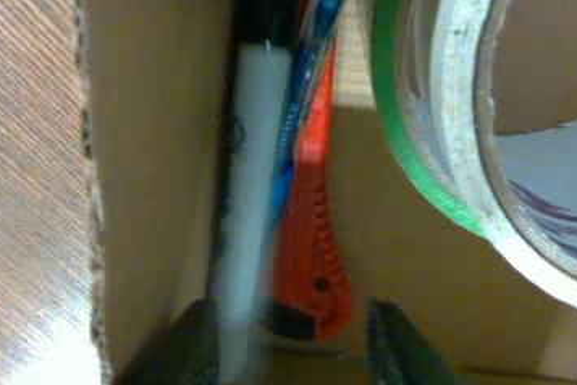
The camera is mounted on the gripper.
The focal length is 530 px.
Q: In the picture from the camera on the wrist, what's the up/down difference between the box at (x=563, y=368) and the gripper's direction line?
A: down by 3.4 inches
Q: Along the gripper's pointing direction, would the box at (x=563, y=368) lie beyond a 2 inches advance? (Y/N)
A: Y
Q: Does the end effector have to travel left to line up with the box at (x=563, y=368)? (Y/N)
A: N
